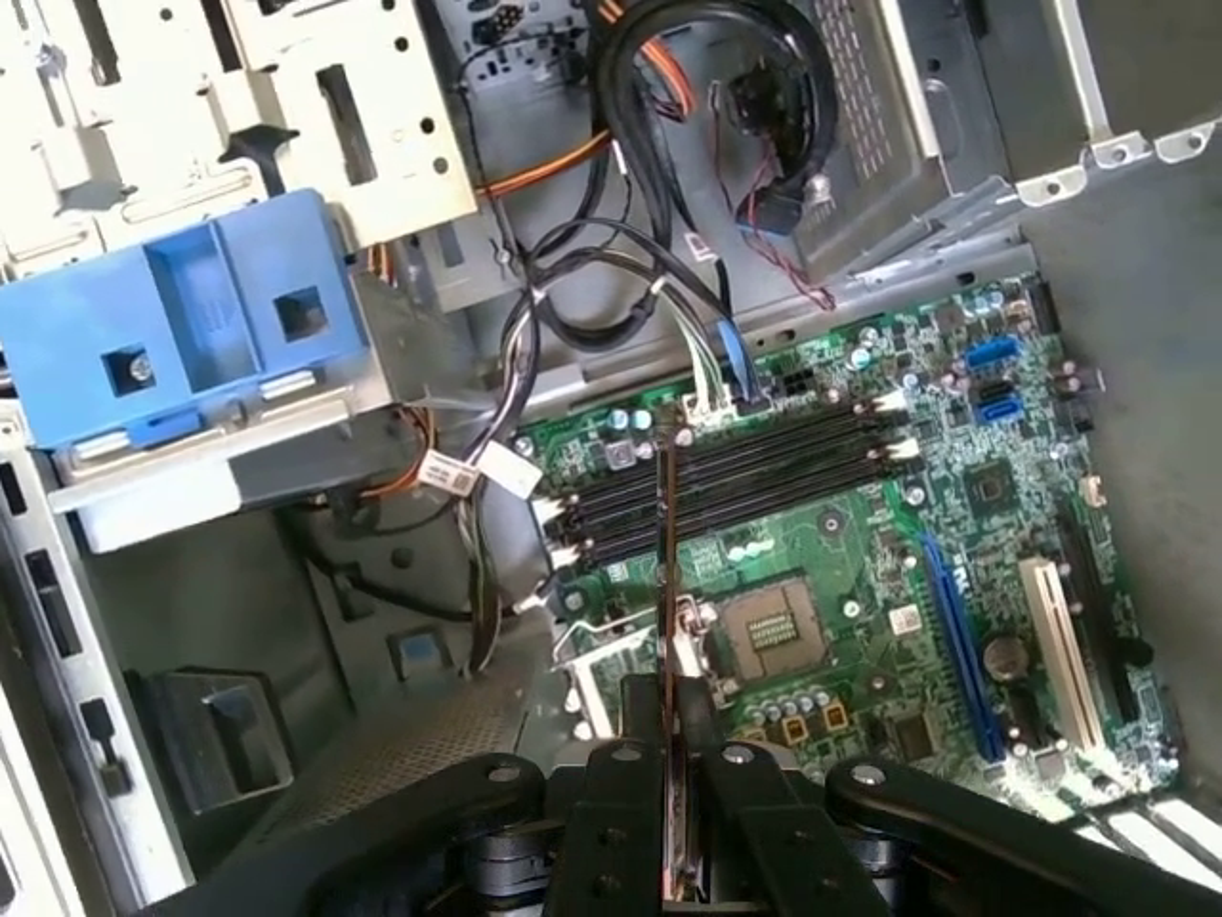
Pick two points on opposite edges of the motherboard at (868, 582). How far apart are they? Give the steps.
Real size ~ 25.0 cm
Endpoints: (557, 647), (1110, 533)
Apparent size = sqrt((1110 - 557)**2 + (647 - 533)**2) = 565 px
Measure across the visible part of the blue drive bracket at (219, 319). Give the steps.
Real size ~ 8.3 cm
Endpoints: (16, 386), (349, 278)
Apparent size = sqrt((349 - 16)**2 + (386 - 278)**2) = 350 px
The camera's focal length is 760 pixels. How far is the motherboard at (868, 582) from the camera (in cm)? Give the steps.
Distance from the camera = focal length * real size / apparent size = 760 * 25.0 / 565 = 33.6 cm
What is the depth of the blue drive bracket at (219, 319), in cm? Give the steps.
Distance from the camera = focal length * real size / apparent size = 760 * 8.3 / 350 = 18.0 cm
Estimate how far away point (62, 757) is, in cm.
18.2
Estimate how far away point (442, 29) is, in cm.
25.6
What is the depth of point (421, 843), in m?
0.094
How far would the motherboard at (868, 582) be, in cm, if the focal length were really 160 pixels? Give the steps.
Distance from the camera = focal length * real size / apparent size = 160 * 25.0 / 565 = 7.1 cm
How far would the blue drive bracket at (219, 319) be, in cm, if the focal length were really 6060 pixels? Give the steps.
Distance from the camera = focal length * real size / apparent size = 6060 * 8.3 / 350 = 143.7 cm
